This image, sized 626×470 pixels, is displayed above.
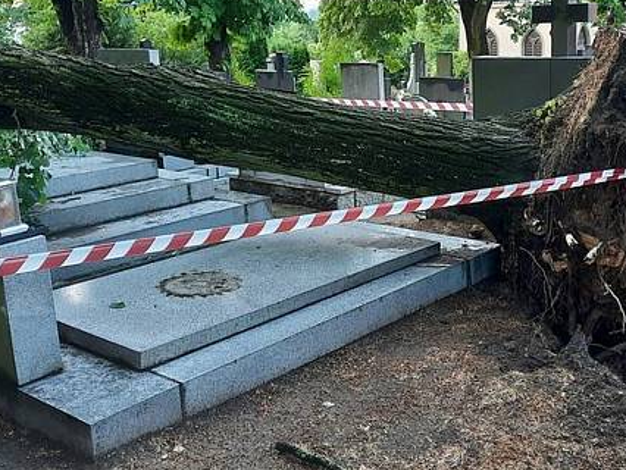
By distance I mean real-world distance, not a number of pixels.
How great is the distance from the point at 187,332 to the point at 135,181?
3.60 metres

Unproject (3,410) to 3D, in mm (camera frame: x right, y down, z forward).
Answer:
(-1486, 840, 4077)

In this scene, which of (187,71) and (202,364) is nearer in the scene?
(202,364)

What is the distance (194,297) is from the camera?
4.71 m

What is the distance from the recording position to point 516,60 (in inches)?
338

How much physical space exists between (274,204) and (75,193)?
75.0 inches

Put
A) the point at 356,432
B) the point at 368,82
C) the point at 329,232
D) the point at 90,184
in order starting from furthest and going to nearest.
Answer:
the point at 368,82, the point at 90,184, the point at 329,232, the point at 356,432

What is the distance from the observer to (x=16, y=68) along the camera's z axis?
547 centimetres

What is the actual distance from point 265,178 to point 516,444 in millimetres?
5215

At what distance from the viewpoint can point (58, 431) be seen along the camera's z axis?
376 centimetres

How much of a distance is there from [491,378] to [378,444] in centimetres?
83

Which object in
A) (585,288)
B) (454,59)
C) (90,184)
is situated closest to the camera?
(585,288)

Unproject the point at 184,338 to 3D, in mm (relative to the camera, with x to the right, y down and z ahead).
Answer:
(-642, 517, 4168)

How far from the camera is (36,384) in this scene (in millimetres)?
3981

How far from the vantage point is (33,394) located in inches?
153

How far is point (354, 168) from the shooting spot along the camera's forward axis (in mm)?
5203

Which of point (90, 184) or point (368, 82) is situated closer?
point (90, 184)

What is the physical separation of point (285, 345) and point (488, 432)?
3.94ft

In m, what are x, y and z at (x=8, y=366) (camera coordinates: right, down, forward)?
(-1.44, 0.62, 3.99)

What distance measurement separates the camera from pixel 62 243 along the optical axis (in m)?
6.19

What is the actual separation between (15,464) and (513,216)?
3.14 m

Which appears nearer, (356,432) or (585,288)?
(356,432)

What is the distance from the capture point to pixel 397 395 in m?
4.03
